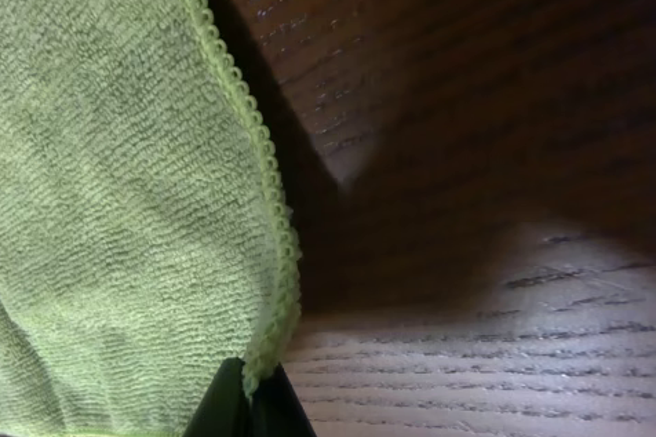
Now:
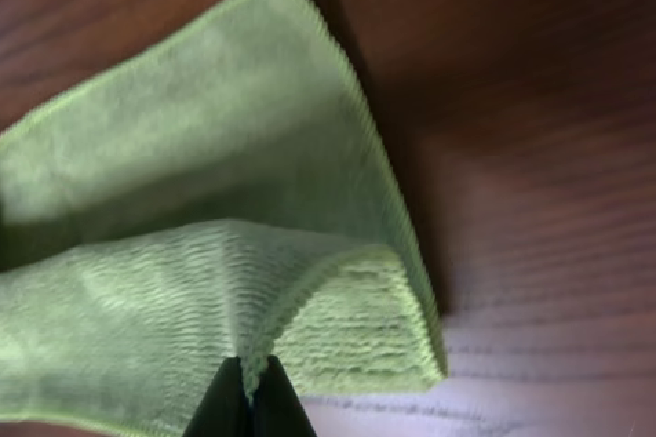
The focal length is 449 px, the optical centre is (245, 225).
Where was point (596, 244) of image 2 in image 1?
out of view
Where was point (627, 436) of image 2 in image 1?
out of view
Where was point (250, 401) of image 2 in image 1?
on the gripper
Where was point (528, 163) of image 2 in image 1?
out of view
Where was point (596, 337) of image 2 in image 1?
out of view
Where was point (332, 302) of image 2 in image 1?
hidden
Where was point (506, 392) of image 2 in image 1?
out of view
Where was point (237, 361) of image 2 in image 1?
on the gripper
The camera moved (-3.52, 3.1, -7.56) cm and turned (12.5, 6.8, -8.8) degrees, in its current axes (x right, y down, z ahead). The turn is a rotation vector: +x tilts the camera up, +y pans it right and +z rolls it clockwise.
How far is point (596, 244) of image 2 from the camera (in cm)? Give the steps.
Match in image 1: out of view, so can't triangulate
Estimated depth ≈ 13.3 cm
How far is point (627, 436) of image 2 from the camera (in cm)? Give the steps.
Match in image 1: out of view, so can't triangulate
Estimated depth ≈ 13.7 cm
